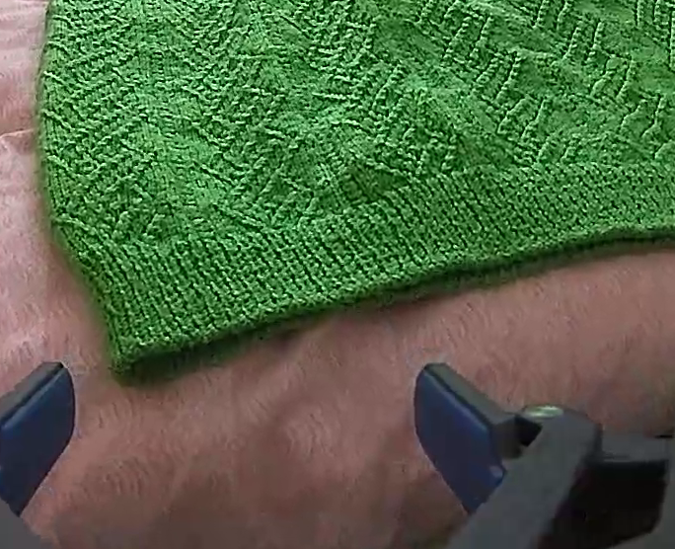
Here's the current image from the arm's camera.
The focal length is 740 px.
please estimate depth for point (170, 71)
Measure in meters. Round it. Just the number.
0.39

Let me know the depth of point (56, 9). Measure in meters. Round it. Just the number.
0.41

Estimate the depth separation of point (213, 103) relative to point (671, 340). Measure in meters. Round it. Just the number.
0.07

Has point (134, 281) got more than 0.1 m of space between it and the camera?
yep

please estimate depth for point (400, 225)
Measure in meters. Round it. Just the number.
0.29

